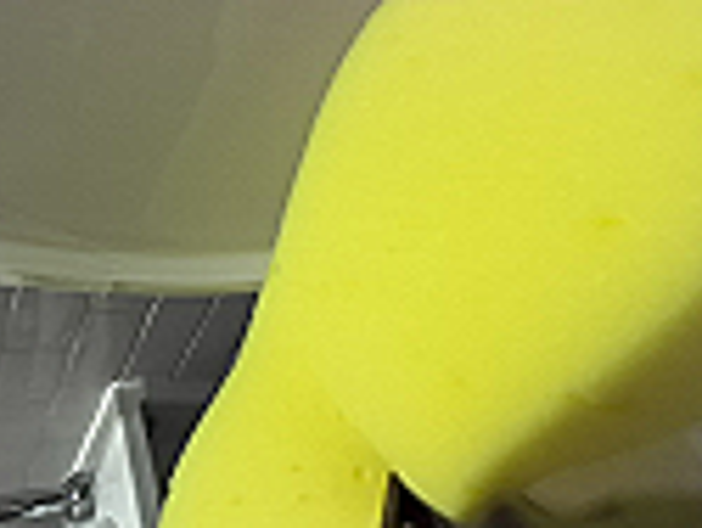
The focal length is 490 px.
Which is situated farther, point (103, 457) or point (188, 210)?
point (103, 457)

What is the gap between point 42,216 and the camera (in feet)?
0.662

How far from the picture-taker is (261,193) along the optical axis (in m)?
0.232

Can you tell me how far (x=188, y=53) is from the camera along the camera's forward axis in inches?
7.62

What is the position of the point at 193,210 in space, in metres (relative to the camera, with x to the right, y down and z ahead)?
(-0.072, -0.024, 0.224)

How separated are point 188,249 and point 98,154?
5.6cm

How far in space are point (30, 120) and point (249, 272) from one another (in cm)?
10.7

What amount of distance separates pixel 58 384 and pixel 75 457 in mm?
225

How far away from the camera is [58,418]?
0.747 meters

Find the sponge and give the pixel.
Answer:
(525, 283)

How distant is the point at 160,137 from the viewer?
20.5 cm

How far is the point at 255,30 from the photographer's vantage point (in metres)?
0.198

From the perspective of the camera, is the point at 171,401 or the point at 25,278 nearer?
the point at 25,278

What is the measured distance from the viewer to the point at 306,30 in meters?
0.204

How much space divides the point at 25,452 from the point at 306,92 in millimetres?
838

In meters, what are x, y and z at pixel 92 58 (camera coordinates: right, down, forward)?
(-0.097, -0.077, 0.184)

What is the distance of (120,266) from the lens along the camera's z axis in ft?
0.720

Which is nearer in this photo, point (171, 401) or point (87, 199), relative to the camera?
point (87, 199)
